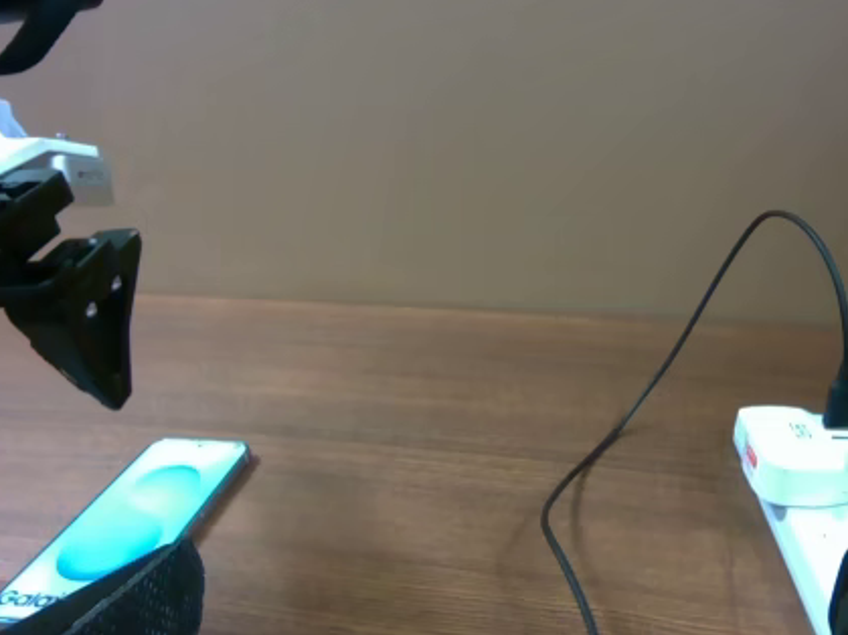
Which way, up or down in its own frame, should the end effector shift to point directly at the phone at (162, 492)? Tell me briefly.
Move down.
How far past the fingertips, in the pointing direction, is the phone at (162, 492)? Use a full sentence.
Projected onto the approach axis, the distance from the fingertips to the phone at (162, 492) comes to 241 millimetres.
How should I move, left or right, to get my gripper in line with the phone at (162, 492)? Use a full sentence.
With the gripper as reference, the phone at (162, 492) sits to the left.
